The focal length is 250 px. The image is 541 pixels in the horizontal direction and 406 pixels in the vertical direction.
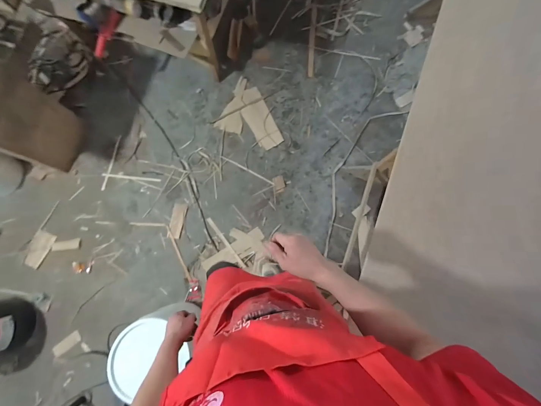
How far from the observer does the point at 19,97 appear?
1243mm

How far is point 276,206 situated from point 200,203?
481 millimetres

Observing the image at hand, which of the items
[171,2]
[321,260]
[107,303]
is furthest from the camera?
[107,303]

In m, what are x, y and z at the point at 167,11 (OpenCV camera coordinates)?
(-0.514, -0.957, 1.231)

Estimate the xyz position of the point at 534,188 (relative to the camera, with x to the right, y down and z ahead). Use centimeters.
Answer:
(76.2, -4.2, 71.1)

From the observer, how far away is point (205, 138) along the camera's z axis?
1660 mm

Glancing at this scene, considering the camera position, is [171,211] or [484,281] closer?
[484,281]

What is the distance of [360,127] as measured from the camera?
1.662m

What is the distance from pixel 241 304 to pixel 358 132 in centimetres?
146.6

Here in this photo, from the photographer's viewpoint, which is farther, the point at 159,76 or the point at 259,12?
the point at 259,12

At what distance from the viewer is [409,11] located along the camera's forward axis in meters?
1.780

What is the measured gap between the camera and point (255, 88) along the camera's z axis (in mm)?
1652

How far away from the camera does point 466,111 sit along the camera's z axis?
86.5 centimetres

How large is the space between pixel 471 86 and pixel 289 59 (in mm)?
1160

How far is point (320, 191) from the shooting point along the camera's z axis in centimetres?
157.9

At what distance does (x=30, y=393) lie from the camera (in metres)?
1.492

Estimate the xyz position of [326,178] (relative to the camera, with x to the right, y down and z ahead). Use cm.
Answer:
(36.2, -15.7, 158.4)

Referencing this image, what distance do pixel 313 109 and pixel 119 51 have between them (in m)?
1.517

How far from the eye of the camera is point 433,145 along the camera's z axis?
79.7 cm

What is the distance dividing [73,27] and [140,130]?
86.6 centimetres

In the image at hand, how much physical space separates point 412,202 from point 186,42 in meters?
1.373

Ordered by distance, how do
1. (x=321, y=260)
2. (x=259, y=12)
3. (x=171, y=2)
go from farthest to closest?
(x=259, y=12), (x=171, y=2), (x=321, y=260)

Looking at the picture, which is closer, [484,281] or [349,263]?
[484,281]
